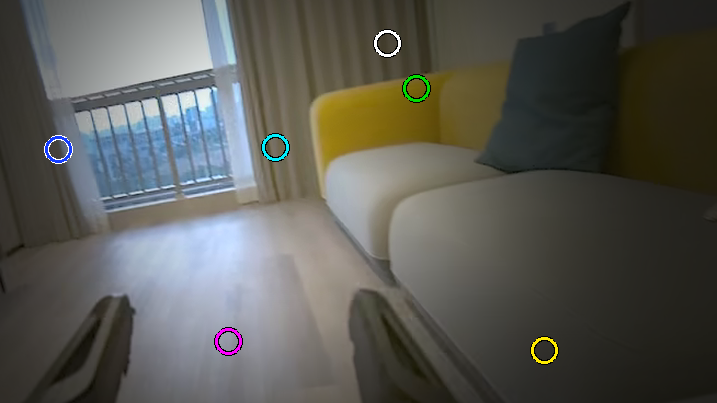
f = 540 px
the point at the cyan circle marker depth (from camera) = 3.8 metres
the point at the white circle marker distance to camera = 3.9 metres
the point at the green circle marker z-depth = 2.9 metres
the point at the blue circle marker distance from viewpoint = 3.4 metres
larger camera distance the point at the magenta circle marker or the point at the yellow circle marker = the point at the magenta circle marker
